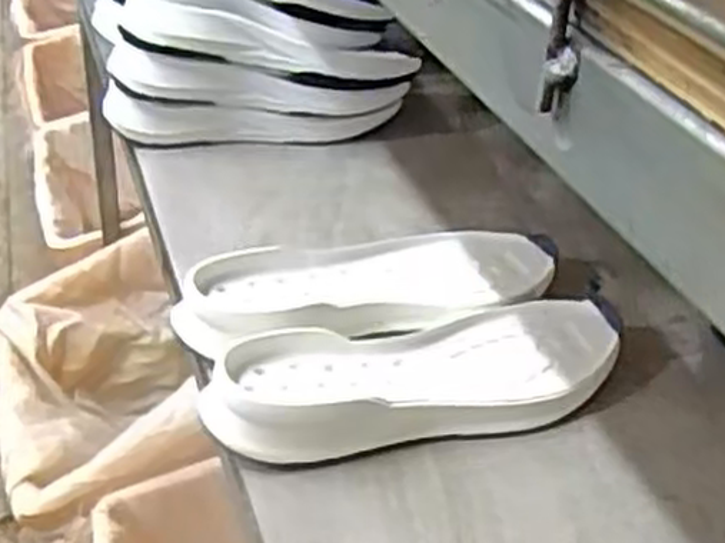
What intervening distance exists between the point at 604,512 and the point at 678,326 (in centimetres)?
22.7

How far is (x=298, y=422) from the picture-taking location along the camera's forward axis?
62.1cm

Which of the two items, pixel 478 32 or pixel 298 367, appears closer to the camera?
pixel 478 32

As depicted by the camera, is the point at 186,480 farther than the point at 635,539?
Yes

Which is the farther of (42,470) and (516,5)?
(42,470)

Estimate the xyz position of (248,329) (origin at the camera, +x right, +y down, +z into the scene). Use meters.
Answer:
(-0.076, 0.039, 0.686)

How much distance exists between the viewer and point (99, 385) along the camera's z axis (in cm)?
162.7

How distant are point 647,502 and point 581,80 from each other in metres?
0.49

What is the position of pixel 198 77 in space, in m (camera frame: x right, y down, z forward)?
(-0.153, -0.180, 0.961)

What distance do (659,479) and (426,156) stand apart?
1.543 feet

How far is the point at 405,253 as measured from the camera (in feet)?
2.70

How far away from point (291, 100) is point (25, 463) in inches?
24.23

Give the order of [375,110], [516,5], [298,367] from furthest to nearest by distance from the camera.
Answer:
[375,110], [298,367], [516,5]

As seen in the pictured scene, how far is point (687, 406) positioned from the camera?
2.374 ft

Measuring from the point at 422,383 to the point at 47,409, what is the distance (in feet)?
2.84

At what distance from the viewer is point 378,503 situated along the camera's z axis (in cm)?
60.8

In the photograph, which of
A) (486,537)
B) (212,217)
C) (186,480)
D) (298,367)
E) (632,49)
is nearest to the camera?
(632,49)

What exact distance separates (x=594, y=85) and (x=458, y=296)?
0.59 meters

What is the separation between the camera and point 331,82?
0.98 m

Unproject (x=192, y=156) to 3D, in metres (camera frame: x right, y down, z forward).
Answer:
(-0.161, -0.109, 0.976)

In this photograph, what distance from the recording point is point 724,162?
0.517 ft

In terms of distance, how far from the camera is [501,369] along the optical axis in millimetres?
714

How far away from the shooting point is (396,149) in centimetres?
102.9
